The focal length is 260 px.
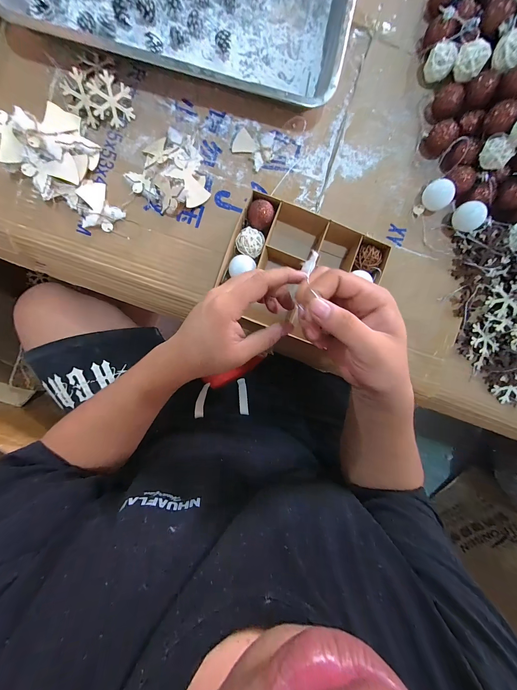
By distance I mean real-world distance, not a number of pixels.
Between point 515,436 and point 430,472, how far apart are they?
0.950 metres

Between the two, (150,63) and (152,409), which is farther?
(150,63)

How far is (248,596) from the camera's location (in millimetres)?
180

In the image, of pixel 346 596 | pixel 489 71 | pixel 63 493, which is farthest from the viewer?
pixel 489 71

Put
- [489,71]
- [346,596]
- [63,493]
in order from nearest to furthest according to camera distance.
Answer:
[346,596] → [63,493] → [489,71]

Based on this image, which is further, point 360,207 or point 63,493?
point 360,207

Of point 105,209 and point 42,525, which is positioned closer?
point 42,525

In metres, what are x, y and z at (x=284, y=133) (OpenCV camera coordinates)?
(0.039, -0.310, 0.381)

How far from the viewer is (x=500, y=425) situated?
438 millimetres

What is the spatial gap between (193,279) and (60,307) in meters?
0.262

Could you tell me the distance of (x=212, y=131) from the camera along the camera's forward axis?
37.6 cm

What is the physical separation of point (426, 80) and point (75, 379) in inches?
27.68

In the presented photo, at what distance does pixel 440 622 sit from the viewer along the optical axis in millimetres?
187

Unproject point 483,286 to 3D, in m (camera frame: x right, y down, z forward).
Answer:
(0.344, -0.090, 0.396)

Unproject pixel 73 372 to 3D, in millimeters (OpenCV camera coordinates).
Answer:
(-304, 45, 425)

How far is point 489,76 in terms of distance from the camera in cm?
34.0

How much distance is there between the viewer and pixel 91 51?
0.361m

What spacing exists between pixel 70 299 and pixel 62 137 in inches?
9.57

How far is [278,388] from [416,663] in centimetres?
34.8

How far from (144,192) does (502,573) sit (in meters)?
1.307

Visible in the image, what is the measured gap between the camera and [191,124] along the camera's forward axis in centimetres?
37.3

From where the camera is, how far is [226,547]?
0.214 metres

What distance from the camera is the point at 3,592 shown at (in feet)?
0.516
